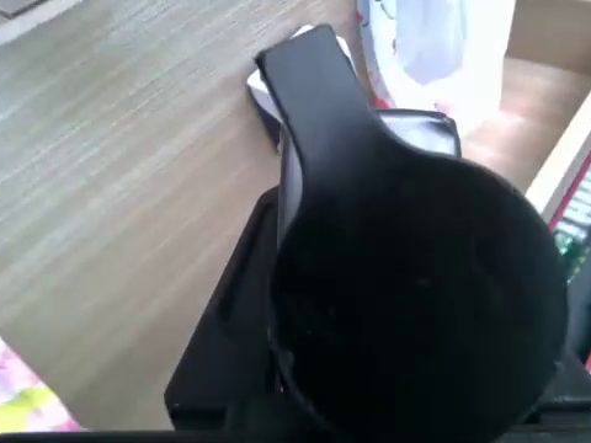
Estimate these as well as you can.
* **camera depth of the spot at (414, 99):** 509 millimeters
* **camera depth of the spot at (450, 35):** 586 millimeters
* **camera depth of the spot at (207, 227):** 454 millimeters
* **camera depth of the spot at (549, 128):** 716 millimeters
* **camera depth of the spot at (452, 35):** 584 millimeters
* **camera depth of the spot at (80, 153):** 317 millimeters
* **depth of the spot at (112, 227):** 369 millimeters
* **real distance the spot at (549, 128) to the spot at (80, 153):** 760 millimeters
